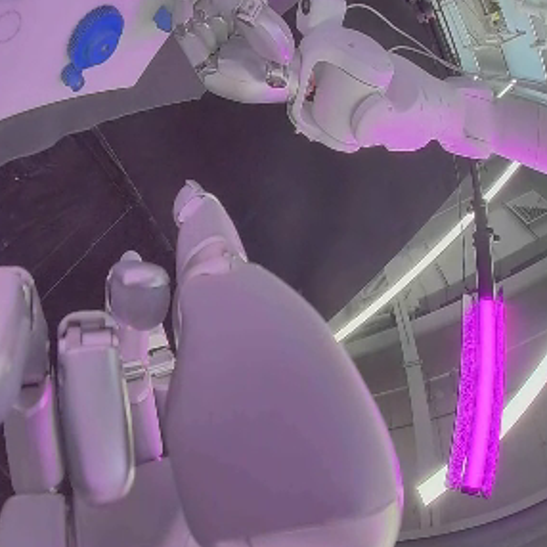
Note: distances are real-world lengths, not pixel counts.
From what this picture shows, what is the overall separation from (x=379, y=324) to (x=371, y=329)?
10.3 centimetres

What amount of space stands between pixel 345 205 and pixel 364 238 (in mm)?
202

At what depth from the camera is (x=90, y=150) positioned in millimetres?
622

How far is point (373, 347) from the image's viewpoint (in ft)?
9.397

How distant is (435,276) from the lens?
2.987 metres

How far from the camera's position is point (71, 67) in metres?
0.177

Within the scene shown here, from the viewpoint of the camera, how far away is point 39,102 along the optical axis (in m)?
0.176

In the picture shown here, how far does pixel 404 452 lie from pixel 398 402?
43.8cm

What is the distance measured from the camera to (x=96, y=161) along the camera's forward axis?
2.089 ft

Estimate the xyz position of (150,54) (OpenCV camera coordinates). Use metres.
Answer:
(-0.164, -0.267, 0.303)

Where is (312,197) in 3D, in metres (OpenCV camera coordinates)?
(0.188, -0.280, 1.203)

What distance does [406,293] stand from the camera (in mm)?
3061

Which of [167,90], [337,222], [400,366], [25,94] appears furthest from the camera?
[400,366]

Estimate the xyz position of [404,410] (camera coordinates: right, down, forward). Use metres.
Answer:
(1.502, 1.148, 2.575)

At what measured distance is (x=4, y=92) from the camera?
12.2cm

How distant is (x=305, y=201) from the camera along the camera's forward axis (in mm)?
1199

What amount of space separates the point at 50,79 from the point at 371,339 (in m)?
3.135

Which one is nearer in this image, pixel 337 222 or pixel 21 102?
pixel 21 102

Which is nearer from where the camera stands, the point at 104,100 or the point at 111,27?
the point at 111,27

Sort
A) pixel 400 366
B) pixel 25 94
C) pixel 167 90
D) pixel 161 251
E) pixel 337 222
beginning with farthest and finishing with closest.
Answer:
pixel 400 366 → pixel 337 222 → pixel 161 251 → pixel 167 90 → pixel 25 94

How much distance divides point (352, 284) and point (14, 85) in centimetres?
150.3

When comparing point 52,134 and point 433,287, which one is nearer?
point 52,134

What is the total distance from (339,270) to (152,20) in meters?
1.290
